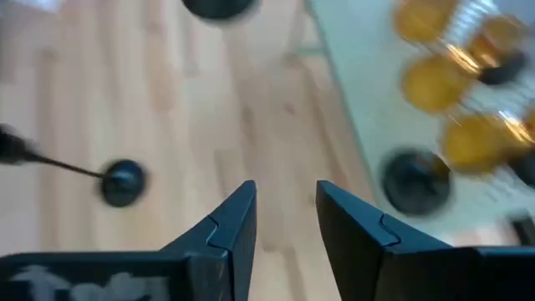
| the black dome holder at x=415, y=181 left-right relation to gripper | Right |
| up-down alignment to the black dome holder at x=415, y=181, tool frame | 62 millimetres down |
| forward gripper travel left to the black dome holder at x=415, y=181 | 133 millimetres |
